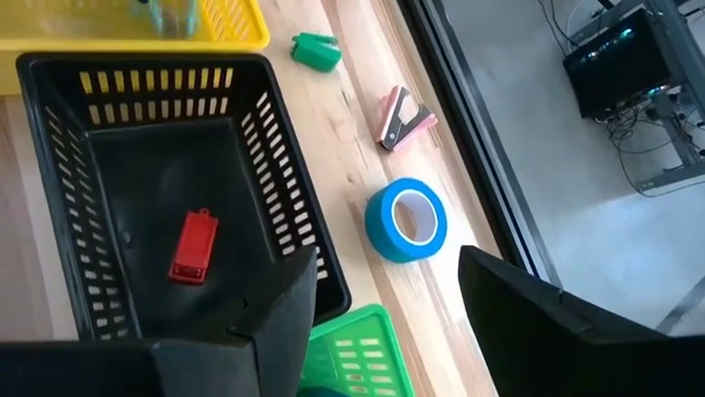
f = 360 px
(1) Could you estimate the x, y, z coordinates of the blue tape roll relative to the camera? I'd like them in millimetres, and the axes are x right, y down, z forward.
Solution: [41, 16, 292]
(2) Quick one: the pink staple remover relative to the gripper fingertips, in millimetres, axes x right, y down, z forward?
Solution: [27, -88, 194]
